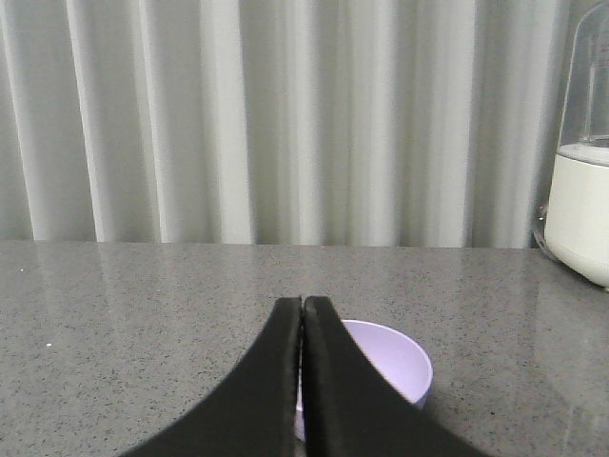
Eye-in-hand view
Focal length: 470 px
**the depth at the round lavender plastic bowl seen at x=390, y=363, in cm?**
41.1

**the depth at the spot at pixel x=575, y=109, in cm?**
69.2

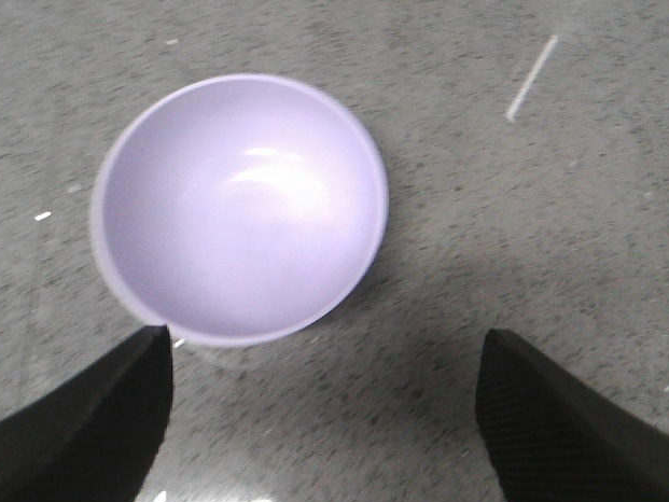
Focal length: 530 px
**the depth at the bowl seen at x=239, y=207, in cm?**
29.4

**the depth at the spot at pixel x=120, y=347, in cm?**
10.3

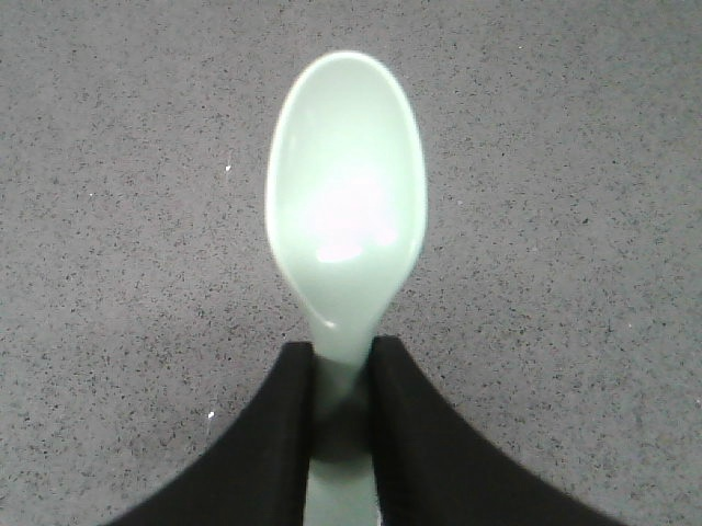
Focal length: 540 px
**the depth at the spot at pixel x=511, y=493, in cm?**
6.5

**the depth at the pale mint-green spoon seen at x=346, y=197, in cm?**
13.2

